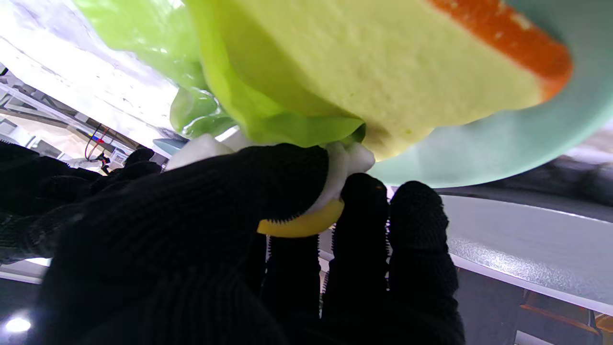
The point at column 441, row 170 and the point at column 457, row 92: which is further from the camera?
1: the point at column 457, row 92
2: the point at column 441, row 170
2
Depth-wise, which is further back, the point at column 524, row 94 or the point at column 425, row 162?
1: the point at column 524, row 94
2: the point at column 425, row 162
2
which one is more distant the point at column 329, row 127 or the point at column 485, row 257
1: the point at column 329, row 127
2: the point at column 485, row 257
2
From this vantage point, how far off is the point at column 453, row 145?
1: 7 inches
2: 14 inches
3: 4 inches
3
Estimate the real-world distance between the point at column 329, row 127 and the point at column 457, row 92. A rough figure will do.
2 inches
